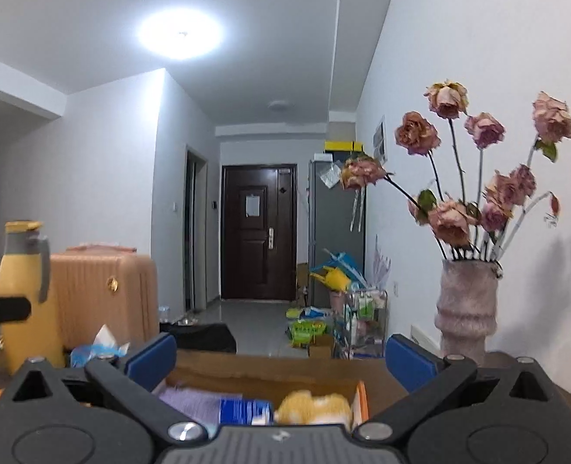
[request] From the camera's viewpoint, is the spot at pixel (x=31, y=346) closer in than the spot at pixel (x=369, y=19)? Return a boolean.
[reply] True
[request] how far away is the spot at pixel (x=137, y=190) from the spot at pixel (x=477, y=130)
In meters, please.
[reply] Approximately 2.92 m
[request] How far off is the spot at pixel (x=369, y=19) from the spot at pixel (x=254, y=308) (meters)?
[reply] Approximately 3.80 m
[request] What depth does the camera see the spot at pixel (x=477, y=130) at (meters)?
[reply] Approximately 0.41 m
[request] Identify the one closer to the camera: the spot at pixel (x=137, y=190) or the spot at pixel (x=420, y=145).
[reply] The spot at pixel (x=420, y=145)
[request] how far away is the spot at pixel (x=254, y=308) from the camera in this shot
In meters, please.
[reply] Approximately 4.46 m
